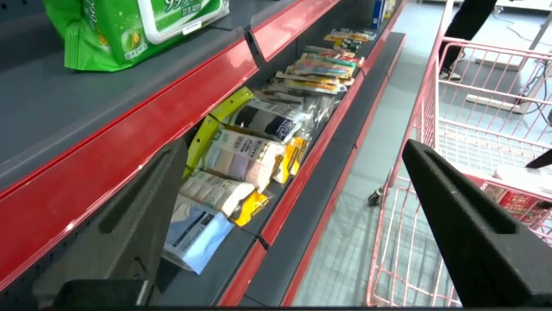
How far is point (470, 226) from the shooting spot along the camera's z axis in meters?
0.087

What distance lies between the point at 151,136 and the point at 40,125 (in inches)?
2.77

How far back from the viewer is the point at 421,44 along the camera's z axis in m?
2.442

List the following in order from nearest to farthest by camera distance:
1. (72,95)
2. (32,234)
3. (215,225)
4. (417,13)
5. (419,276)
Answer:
(32,234), (72,95), (215,225), (419,276), (417,13)

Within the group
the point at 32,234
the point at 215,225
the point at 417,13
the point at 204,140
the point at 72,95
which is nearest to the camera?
the point at 32,234

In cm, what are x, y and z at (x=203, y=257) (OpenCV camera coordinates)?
(-14.0, 18.5, 55.5)

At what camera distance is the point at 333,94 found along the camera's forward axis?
3.288 ft

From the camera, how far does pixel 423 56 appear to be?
2282 millimetres

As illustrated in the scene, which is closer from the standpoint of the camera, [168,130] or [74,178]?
[74,178]

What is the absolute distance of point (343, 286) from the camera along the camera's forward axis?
3.354 feet

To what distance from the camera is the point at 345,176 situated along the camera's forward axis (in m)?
1.280

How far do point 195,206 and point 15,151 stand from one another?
45.3 cm

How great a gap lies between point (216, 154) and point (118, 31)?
19.62 inches

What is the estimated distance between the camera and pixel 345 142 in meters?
1.383

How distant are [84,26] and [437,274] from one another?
1.240 m

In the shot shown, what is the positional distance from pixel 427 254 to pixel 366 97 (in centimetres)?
89.0

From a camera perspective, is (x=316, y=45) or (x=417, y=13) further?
(x=417, y=13)

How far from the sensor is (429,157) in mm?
118

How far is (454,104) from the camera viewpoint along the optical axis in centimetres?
179.0

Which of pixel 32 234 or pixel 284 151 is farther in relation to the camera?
pixel 284 151

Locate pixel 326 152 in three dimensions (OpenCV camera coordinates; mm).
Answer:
(237, -40, 1338)

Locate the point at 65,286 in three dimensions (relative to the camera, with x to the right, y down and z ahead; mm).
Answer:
(-48, 28, 65)

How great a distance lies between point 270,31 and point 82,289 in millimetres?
349
